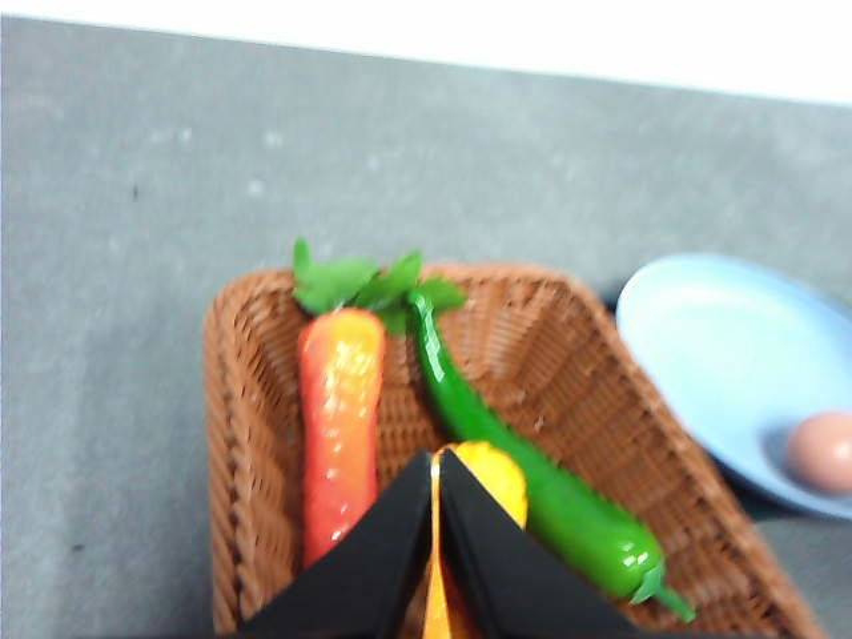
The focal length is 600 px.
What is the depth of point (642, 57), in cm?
78.3
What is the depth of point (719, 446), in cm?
33.4
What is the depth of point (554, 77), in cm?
75.6
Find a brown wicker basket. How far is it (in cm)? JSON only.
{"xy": [537, 342], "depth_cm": 34.3}
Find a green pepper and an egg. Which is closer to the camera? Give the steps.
Green pepper: pixel (590, 531), depth ≈ 25.5 cm
Egg: pixel (820, 439), depth ≈ 33.6 cm
Compare the depths: 25.5 < 33.6
Closer to the camera: green pepper
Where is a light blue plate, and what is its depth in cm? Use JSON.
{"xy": [743, 349], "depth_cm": 42.9}
